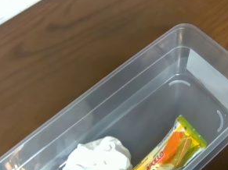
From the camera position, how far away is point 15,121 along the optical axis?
406mm

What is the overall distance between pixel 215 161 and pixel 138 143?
10.8 centimetres

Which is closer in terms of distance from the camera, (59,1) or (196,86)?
(196,86)

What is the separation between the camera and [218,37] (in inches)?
16.03

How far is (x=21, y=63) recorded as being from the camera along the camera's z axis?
1.494 ft

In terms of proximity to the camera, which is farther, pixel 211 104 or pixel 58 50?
pixel 58 50

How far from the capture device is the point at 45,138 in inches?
11.37

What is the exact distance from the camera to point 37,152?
29.4cm

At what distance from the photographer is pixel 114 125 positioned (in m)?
0.366

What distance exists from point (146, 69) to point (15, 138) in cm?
22.3

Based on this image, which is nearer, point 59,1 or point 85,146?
point 85,146

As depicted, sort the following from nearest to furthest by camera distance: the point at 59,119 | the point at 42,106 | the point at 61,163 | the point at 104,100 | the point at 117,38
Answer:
the point at 59,119
the point at 104,100
the point at 61,163
the point at 42,106
the point at 117,38

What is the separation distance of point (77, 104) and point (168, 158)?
13.6 centimetres

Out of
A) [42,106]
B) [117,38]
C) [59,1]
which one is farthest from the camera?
[59,1]

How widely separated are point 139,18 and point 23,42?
0.682ft

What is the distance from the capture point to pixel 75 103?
0.282m

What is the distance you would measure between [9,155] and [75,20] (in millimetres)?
284

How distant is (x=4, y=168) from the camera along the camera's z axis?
27.4 cm

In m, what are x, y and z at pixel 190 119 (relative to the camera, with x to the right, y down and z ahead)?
(0.108, 0.048, 0.350)

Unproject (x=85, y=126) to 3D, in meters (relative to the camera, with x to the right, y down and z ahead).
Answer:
(-0.035, 0.052, 0.325)

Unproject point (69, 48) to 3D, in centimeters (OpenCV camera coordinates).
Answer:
(-7.4, -6.1, 45.2)

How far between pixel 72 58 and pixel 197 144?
0.809ft

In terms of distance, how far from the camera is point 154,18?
449 millimetres
